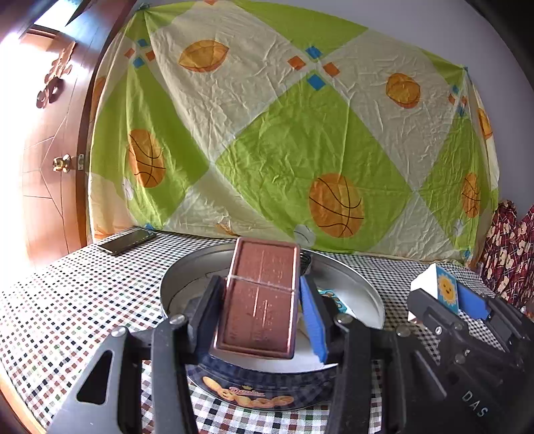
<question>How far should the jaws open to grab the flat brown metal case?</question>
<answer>It measures about 4 cm.</answer>
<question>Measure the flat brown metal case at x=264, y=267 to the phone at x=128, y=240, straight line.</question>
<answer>Around 45 cm, point to point.</answer>
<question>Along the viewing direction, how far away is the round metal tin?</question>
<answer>I'd estimate 29 cm.</answer>
